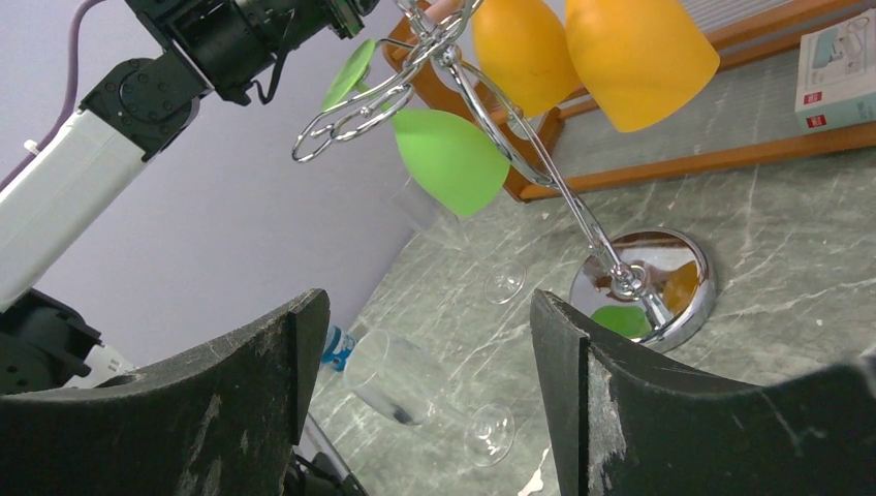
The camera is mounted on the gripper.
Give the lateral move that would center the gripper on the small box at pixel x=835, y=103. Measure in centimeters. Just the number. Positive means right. 33.7
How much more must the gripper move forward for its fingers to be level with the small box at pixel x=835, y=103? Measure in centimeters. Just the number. 25.6
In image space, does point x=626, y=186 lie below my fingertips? no
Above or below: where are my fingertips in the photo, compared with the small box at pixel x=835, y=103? below
